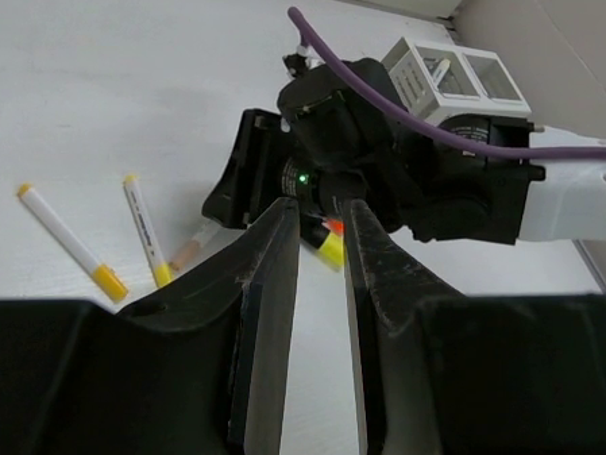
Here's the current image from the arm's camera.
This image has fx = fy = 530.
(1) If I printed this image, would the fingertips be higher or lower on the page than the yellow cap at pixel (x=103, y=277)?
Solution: higher
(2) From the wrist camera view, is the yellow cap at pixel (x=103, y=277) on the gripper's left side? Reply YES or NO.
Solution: YES
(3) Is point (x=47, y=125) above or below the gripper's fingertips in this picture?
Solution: above
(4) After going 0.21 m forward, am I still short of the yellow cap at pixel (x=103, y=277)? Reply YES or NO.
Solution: NO
